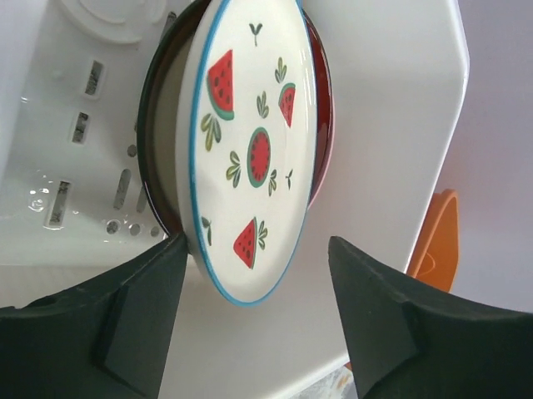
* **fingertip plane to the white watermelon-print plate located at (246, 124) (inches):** 2.9
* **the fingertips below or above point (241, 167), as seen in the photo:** below
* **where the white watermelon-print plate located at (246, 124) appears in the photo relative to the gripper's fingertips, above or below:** above
